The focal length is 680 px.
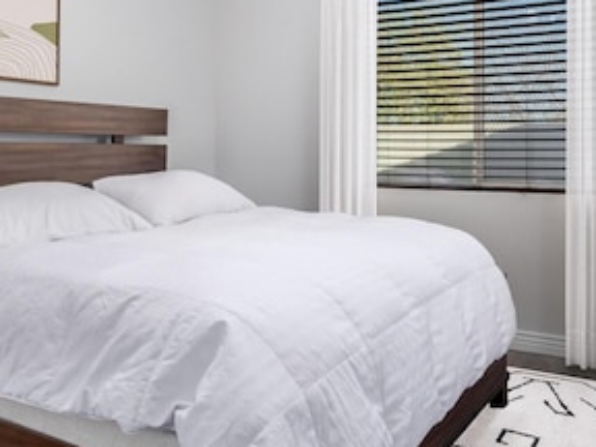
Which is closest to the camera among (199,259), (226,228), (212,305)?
(212,305)

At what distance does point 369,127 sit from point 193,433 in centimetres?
288

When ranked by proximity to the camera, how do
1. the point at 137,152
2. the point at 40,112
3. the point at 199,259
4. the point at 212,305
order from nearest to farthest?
the point at 212,305 → the point at 199,259 → the point at 40,112 → the point at 137,152

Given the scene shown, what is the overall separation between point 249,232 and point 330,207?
1.63 m

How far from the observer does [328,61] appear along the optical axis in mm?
4219

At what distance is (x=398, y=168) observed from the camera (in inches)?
170

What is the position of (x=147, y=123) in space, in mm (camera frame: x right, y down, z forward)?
(-929, -626, 4163)

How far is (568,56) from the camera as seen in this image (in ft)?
11.6

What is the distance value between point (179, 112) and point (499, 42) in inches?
83.1

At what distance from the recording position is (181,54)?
4.56 meters

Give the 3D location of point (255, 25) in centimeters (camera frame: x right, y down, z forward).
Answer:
(-30, -140, 469)

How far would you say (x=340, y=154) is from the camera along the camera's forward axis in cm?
422

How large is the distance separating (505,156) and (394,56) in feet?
3.06

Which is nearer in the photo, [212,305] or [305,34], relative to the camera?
[212,305]

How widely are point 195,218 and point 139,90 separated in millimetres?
1302

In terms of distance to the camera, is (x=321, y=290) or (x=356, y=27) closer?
(x=321, y=290)

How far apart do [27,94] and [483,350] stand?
8.36 ft

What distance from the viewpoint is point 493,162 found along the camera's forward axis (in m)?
4.03

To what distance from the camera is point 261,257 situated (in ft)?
6.92

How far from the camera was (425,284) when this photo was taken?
2.32m

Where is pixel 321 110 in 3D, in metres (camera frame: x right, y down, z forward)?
(0.15, -0.72, 4.26)

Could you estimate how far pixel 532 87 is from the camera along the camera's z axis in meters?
3.87

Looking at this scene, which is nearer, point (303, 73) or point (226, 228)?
point (226, 228)
